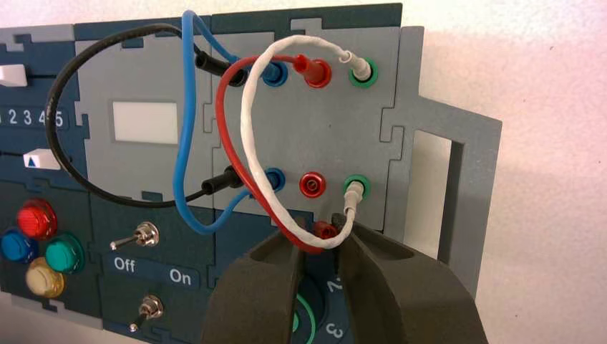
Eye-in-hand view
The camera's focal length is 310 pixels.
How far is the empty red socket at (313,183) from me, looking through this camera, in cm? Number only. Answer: 16.2
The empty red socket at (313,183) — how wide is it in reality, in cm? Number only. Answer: 1.4
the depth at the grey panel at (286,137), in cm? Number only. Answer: 16.3
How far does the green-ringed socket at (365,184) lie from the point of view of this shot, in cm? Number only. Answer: 15.4
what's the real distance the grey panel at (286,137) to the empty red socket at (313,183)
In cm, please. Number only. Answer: 2.9
